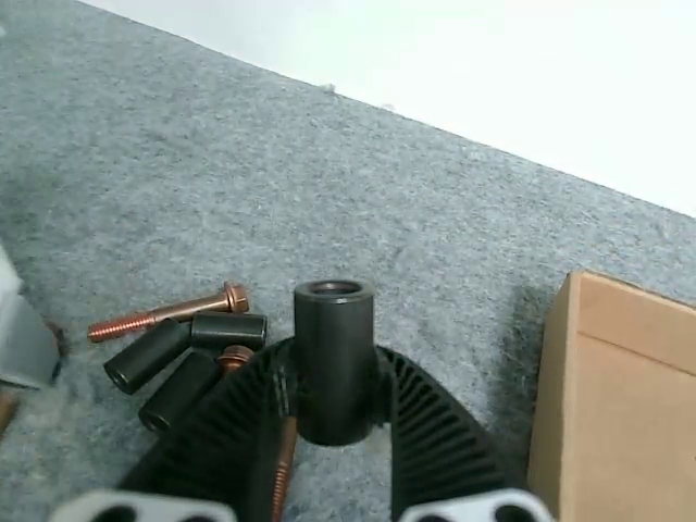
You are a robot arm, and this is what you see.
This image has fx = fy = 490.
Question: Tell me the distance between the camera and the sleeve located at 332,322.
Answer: 11.2 cm.

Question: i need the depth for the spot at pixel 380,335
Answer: 25.5 cm.

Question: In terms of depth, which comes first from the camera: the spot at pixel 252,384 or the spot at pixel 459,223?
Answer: The spot at pixel 252,384.

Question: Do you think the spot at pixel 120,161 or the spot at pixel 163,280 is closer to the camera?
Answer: The spot at pixel 163,280.

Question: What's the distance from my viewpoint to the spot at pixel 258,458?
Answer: 8.8 cm.

